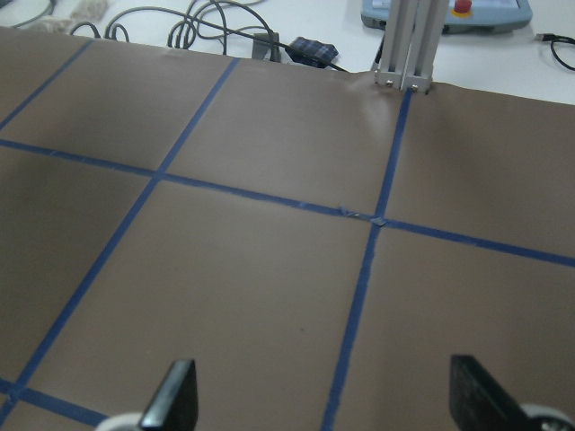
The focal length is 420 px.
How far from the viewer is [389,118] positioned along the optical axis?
0.488 m

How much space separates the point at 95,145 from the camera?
18.15 inches

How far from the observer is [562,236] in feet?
1.358

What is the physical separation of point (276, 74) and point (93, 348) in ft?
1.198

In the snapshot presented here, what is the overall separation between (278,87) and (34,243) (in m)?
0.314

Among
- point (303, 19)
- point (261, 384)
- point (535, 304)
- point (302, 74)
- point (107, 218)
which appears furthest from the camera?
point (303, 19)

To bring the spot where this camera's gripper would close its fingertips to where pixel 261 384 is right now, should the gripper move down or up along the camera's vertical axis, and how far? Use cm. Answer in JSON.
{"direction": "down", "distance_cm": 8.1}

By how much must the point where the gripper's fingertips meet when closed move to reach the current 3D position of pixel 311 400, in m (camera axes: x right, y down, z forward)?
(0.006, 0.091, 0.176)

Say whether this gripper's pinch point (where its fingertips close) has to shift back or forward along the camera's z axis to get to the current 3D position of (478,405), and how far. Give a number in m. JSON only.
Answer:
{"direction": "back", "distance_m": 0.037}

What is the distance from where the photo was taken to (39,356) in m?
0.349

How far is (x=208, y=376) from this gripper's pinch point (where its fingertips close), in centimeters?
21.3

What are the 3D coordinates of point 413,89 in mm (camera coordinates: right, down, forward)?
(152, -155, 511)

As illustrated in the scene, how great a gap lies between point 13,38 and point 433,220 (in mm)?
581

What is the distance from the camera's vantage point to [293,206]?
426 mm

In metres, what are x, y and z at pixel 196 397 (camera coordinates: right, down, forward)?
(-0.033, 0.064, 0.147)

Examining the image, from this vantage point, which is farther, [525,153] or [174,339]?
[525,153]

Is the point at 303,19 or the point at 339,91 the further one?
the point at 303,19

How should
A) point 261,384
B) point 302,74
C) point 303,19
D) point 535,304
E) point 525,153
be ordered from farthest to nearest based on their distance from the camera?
1. point 303,19
2. point 302,74
3. point 525,153
4. point 535,304
5. point 261,384

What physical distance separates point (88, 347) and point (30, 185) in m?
0.191

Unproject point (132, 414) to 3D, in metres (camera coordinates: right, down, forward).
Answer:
(-0.124, 0.157, 0.328)

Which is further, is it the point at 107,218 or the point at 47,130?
the point at 47,130

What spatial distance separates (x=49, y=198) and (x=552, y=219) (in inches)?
20.14

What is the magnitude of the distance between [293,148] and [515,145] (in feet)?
0.820

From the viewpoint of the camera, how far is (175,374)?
132 mm

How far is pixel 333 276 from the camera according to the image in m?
0.389

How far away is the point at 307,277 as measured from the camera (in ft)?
1.272

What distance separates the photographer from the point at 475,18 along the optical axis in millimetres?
666
